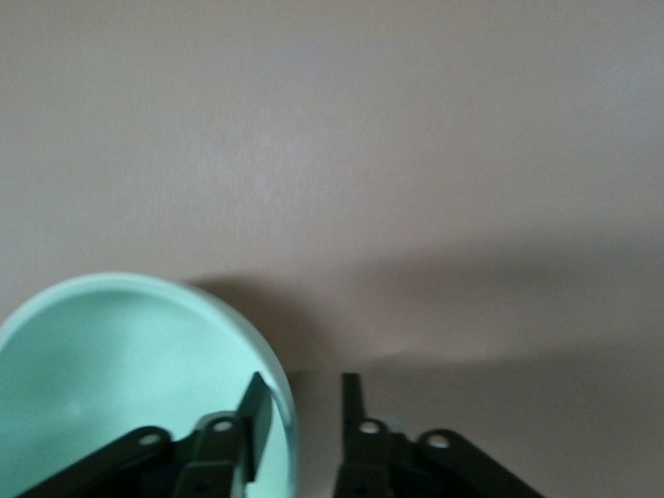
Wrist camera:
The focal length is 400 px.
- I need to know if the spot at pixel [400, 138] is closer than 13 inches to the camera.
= yes
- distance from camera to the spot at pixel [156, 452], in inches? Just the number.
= 4.1
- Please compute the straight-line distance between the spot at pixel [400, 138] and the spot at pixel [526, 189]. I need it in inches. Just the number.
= 2.4
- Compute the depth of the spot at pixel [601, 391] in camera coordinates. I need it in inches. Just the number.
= 7.0
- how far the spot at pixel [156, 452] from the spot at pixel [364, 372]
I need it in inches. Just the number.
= 4.2
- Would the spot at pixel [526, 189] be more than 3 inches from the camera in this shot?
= yes
